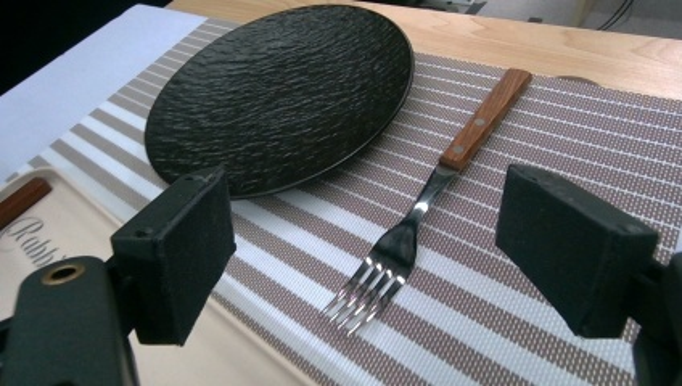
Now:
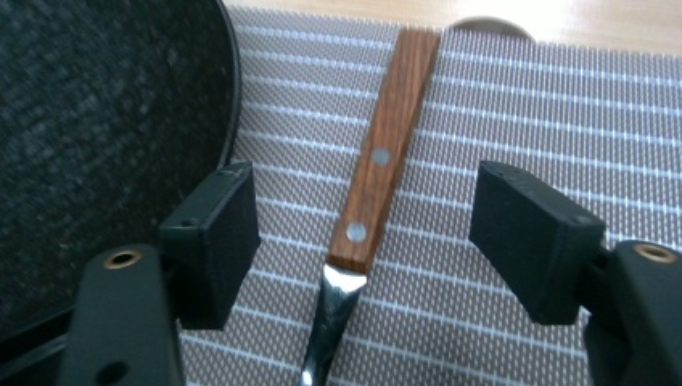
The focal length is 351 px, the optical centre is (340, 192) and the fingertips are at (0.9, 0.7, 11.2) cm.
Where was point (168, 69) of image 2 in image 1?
[371, 72]
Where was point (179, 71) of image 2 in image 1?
[378, 72]
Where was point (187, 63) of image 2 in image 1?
[384, 69]
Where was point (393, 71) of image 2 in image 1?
[497, 87]
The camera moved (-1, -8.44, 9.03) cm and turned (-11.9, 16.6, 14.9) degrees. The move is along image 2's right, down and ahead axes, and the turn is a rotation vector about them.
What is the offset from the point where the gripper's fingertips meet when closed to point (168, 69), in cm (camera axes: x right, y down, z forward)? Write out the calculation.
In image 1: (371, 72)
Lens distortion: small
Without the rotation = (371, 72) rotated by (11.9, -16.6, -14.9) degrees = (220, -13)
Disparity in y = -13 - 69 = -82 px
Pixels from centre = -13 - 192 = -205 px
Depth = (focal length * move down - pixels from centre * move ahead) / disparity = (351 * (-8.44) - (-205) * 9.03) / (-82) = (-2962.44 - (-1851.15)) / (-82) = -1111.29 / (-82) = 13.6 cm
Right of the camera = (x - centre x) * depth / focal length = (168 - 340) * 13.6 / 351 = -6.7 cm
Down from the camera = (y - centre y) * depth / focal length = (69 - 192) * 13.6 / 351 = -4.8 cm
From the fingertips = (right, down, depth) - fingertips = (-6.7, -4.8, 13.6) - (0.9, 0.7, 11.2) = (-7.6, -5.5, 2.4) cm
Between the fingers? no
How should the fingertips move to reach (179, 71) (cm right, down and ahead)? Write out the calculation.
In image 1: (378, 72)
Lens distortion: small
Without the rotation = (378, 72) rotated by (11.9, -16.6, -14.9) degrees = (228, -14)
Disparity in y = -14 - 71 = -85 px
Pixels from centre = -14 - 192 = -206 px
Depth = (focal length * move down - pixels from centre * move ahead) / disparity = (351 * (-8.44) - (-206) * 9.03) / (-85) = (-2962.44 - (-1860.18)) / (-85) = -1102.26 / (-85) = 13.0 cm
Right of the camera = (x - centre x) * depth / focal length = (179 - 340) * 13.0 / 351 = -6.0 cm
Down from the camera = (y - centre y) * depth / focal length = (71 - 192) * 13.0 / 351 = -4.5 cm
From the fingertips = (right, down, depth) - fingertips = (-6.0, -4.5, 13.0) - (0.9, 0.7, 11.2) = (-6.9, -5.2, 1.8) cm
Between the fingers? no
